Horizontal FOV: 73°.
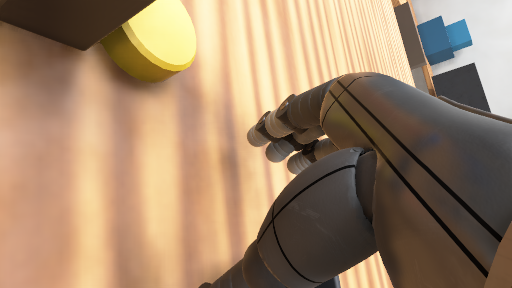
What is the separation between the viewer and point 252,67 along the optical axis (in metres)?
0.237

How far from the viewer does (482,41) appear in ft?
9.770

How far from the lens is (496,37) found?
2923 millimetres

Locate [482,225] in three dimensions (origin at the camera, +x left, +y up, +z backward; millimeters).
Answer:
(-33, -12, -51)

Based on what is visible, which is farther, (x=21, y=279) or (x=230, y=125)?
(x=230, y=125)

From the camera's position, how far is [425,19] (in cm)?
327.0

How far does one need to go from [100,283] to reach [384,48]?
2.409 feet

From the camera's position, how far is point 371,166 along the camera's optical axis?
0.076m

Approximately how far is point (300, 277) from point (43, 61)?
0.107 m

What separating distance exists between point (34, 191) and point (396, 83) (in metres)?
0.110

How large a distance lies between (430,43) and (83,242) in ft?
10.960

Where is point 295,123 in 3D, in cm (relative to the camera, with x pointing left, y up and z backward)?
(-1.7, 0.9, -14.7)

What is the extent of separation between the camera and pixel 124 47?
13.6 cm

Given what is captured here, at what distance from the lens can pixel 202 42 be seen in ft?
0.644

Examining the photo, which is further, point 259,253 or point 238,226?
point 238,226

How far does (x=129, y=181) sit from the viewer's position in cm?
13.3

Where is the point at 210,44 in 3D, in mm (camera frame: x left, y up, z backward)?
(26, 58, -202)

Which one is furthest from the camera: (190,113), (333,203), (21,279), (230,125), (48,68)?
(230,125)

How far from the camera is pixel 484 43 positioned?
2.967 m

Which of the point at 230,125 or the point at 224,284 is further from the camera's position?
the point at 230,125

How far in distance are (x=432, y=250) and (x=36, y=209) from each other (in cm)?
10.5

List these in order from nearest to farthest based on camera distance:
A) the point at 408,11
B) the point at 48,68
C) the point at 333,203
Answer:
the point at 333,203, the point at 48,68, the point at 408,11
